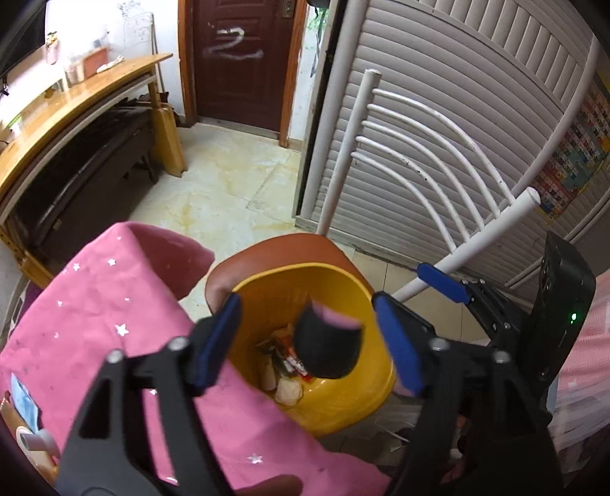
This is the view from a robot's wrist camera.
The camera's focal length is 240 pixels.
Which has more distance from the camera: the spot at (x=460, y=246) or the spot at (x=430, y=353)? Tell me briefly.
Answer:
The spot at (x=460, y=246) is the farther one.
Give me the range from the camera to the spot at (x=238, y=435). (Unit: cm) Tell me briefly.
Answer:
11.8 centimeters.
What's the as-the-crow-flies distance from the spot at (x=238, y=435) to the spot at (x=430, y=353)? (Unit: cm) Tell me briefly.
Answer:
~14.4 centimeters
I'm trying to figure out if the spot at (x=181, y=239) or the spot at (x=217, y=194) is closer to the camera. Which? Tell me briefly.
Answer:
It looks like the spot at (x=181, y=239) is nearer.
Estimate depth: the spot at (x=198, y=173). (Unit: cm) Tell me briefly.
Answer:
Roughly 128.2 centimeters from the viewpoint.
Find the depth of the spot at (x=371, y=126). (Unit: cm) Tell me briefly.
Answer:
39.0 centimeters, roughly.
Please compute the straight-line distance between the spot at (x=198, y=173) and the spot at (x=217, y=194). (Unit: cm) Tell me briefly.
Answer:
It comes to 23.9 centimeters.
